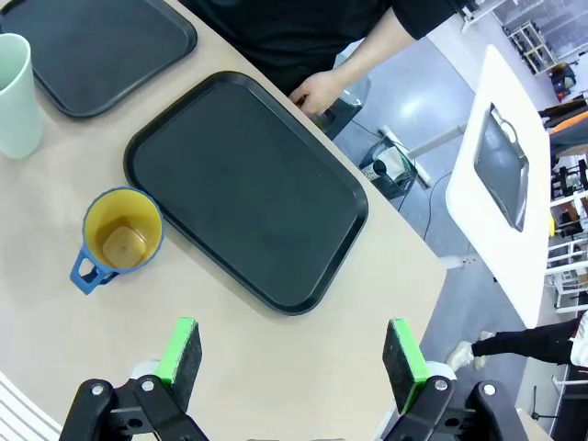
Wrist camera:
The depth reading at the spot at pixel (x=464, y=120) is 2539 millimetres.
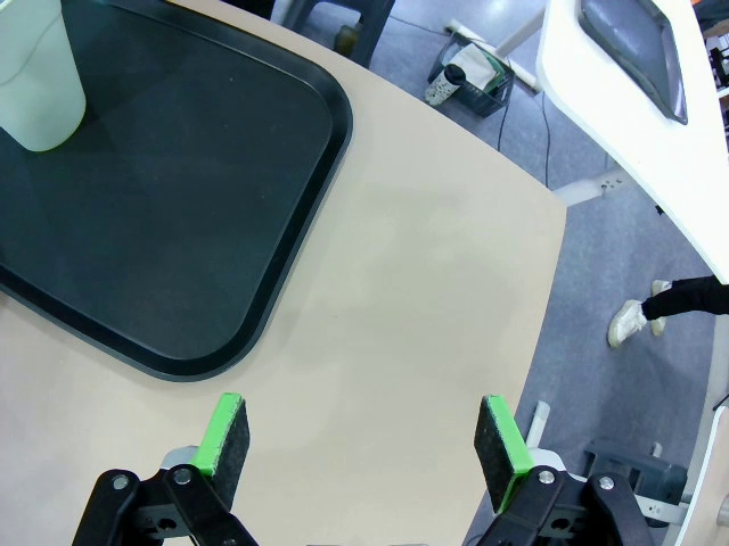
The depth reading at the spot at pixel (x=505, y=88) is 1421 millimetres.
